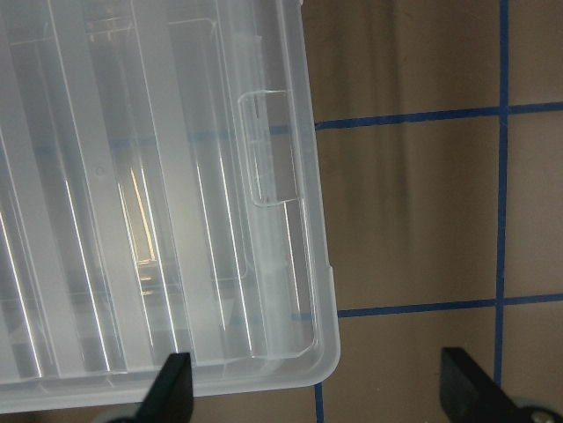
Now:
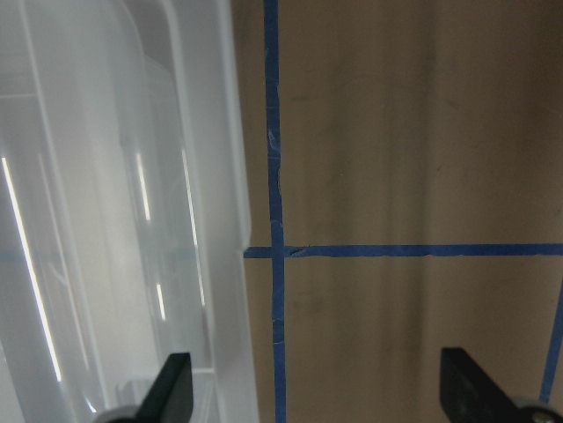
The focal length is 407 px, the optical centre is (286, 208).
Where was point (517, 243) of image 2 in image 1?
[464, 109]
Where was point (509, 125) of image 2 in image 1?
[447, 26]
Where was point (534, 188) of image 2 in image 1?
[469, 68]
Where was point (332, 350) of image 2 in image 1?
[344, 201]
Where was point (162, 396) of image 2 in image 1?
on the gripper
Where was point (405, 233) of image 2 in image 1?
[387, 107]
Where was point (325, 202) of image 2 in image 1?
[332, 88]
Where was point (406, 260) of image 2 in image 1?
[390, 127]
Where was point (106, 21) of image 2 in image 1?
out of view
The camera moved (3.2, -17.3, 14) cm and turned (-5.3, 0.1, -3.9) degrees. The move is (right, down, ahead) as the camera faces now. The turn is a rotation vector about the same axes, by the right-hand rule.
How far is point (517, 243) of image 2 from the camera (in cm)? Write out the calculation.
In image 1: (464, 109)
Lens distortion: small
Corrected for the turn = (464, 109) rotated by (5.3, -0.1, 3.9) degrees = (476, 81)
Shift in y = 81 - 243 = -162 px
Pixels from centre = 81 - 208 = -127 px
Depth = (focal length * move down - pixels from centre * move ahead) / shift = (407 * (-17.3) - (-127) * 14) / (-162) = (-7041.1 - (-1778)) / (-162) = -5263.1 / (-162) = 32.5 cm
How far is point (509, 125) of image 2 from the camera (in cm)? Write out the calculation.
In image 1: (447, 26)
Lens distortion: small
Corrected for the turn = (447, 26) rotated by (5.3, -0.1, 3.9) degrees = (467, -9)
Shift in y = -9 - 125 = -134 px
Pixels from centre = -9 - 208 = -217 px
Depth = (focal length * move down - pixels from centre * move ahead) / shift = (407 * (-17.3) - (-217) * 14) / (-134) = (-7041.1 - (-3038)) / (-134) = -4003.1 / (-134) = 29.9 cm
